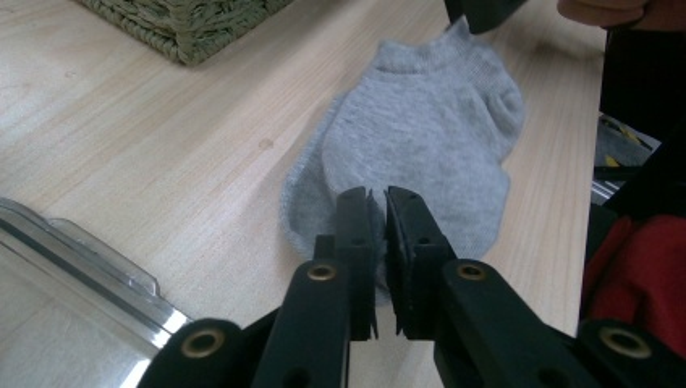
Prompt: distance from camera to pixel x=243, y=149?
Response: 14.6cm

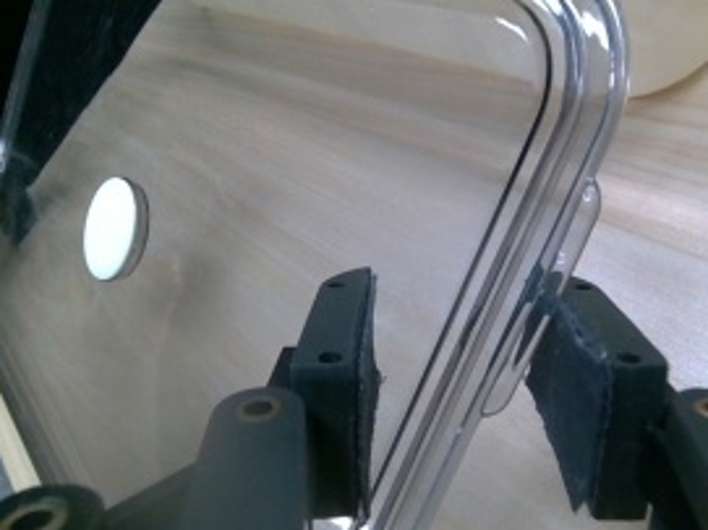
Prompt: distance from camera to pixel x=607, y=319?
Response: 7.8cm

